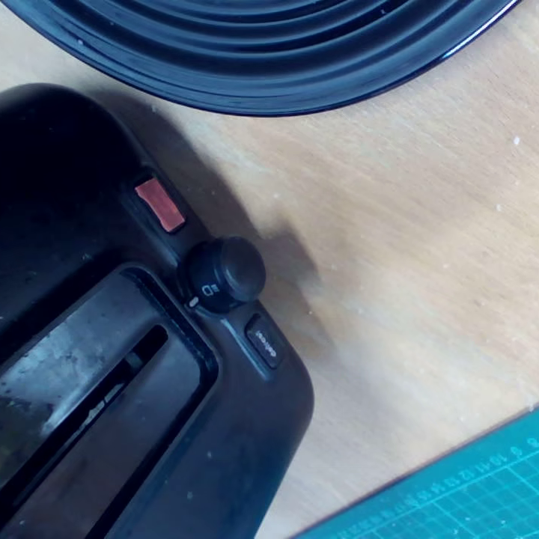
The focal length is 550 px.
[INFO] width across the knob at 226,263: 3.7 centimetres
